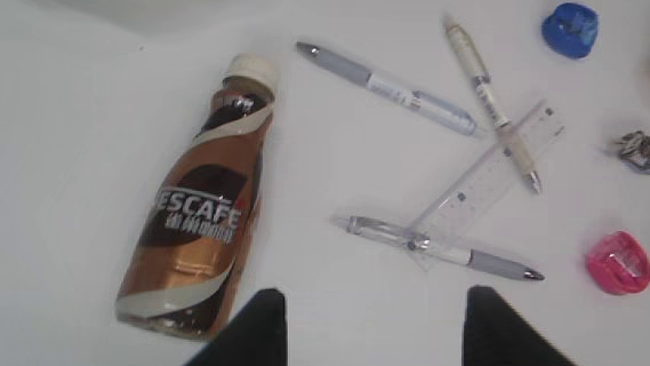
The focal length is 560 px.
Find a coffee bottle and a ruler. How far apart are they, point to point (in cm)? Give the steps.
Coffee bottle: pixel (200, 228), depth: about 29.1 cm
Ruler: pixel (490, 181), depth: about 39.0 cm
Offset across the image: about 17.3 cm
Depth offset = 39.0 - 29.1 = 9.9 cm
Distance = sqrt(offset across the image^2 + depth offset^2) = sqrt(17.3^2 + 9.9^2) = 19.9 cm
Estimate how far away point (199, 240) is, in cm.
28.9
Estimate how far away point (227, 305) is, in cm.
30.1
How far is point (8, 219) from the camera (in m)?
0.325
